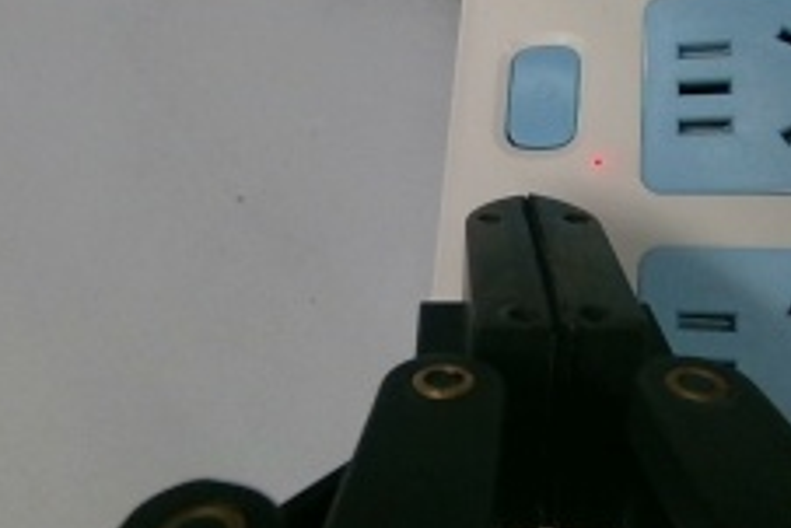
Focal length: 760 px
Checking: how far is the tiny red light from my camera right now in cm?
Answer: The distance from the camera to the tiny red light is 11.6 centimetres.
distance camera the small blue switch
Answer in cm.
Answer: The depth of the small blue switch is 12.2 centimetres.
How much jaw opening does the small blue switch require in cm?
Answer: The small blue switch is approximately 1.1 centimetres in width.
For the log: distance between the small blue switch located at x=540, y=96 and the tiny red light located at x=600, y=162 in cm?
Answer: The Euclidean distance from the small blue switch to the tiny red light measures 1.5 centimetres.
